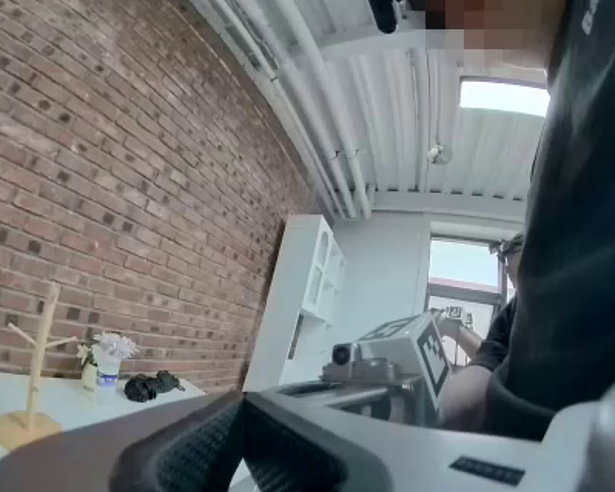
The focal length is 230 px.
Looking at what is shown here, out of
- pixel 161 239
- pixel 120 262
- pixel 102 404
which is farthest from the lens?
pixel 161 239

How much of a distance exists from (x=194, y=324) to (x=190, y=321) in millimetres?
36

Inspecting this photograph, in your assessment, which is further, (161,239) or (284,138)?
(284,138)

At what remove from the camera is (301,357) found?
202.9cm

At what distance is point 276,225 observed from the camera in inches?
68.47

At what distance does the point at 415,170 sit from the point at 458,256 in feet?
3.726

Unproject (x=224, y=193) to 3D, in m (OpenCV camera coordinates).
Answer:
(-0.433, -0.292, 1.190)

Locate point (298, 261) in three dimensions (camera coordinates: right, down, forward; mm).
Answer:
(-60, 102, 1574)

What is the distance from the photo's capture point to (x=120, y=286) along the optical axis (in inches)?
25.83

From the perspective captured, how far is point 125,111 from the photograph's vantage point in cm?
65.2

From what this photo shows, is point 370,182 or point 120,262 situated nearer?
point 120,262

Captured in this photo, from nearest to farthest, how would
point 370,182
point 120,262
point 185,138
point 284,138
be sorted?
point 120,262 → point 185,138 → point 284,138 → point 370,182

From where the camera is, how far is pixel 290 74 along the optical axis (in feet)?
4.381

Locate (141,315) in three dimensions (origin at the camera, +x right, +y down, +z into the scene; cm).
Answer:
(-64.7, 26.6, 72.9)

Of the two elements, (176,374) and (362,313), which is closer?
(176,374)

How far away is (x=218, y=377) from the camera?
3.843 feet

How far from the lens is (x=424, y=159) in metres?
2.362

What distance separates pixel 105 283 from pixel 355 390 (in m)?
0.862

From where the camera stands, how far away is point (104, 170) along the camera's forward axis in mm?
595

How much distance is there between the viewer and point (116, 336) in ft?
1.587

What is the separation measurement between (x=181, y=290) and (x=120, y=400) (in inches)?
21.20

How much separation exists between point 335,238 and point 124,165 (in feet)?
8.104

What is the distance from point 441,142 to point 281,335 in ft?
7.230
